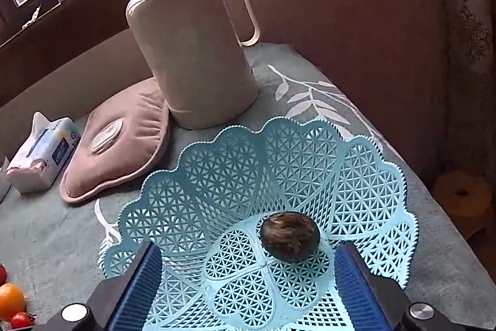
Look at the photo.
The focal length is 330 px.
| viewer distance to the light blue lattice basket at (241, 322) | 21.4 cm |
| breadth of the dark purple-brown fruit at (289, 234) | 4.3 cm |
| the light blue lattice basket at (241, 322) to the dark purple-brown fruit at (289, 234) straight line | 7.1 cm |
